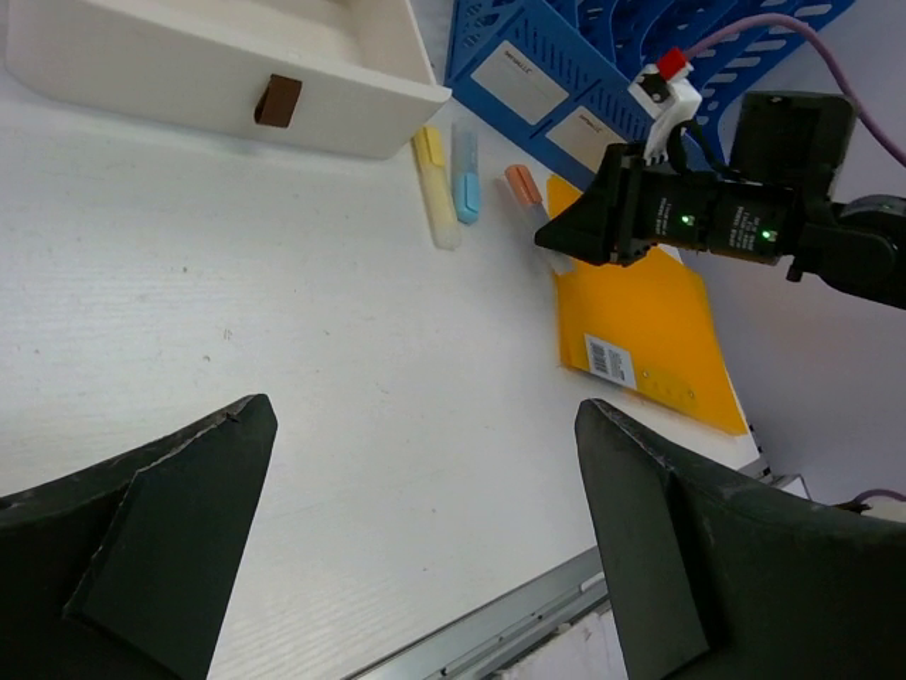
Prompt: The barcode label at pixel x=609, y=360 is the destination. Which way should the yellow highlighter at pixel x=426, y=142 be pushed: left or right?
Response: right

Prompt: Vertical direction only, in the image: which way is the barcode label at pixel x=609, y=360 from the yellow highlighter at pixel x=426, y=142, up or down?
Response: down

